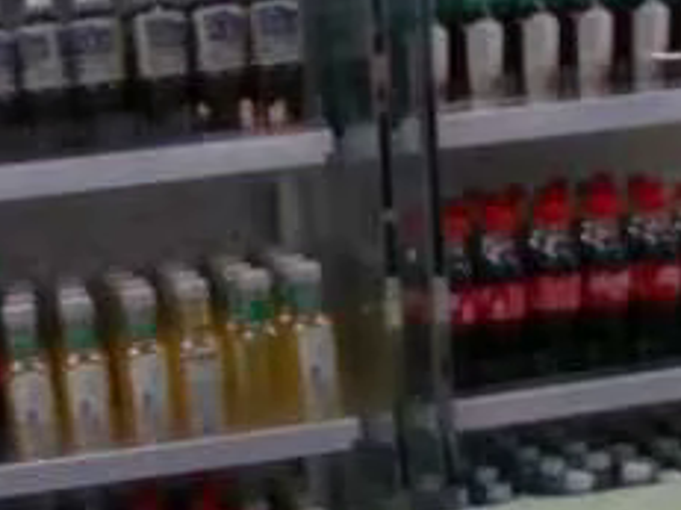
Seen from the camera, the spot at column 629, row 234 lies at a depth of 1.39 m.
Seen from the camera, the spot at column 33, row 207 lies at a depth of 1.41 m.
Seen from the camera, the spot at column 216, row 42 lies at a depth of 1.22 m.
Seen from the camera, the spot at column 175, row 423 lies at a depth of 1.20 m.
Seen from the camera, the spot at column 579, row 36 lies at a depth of 1.37 m.
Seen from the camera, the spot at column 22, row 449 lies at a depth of 1.13 m.
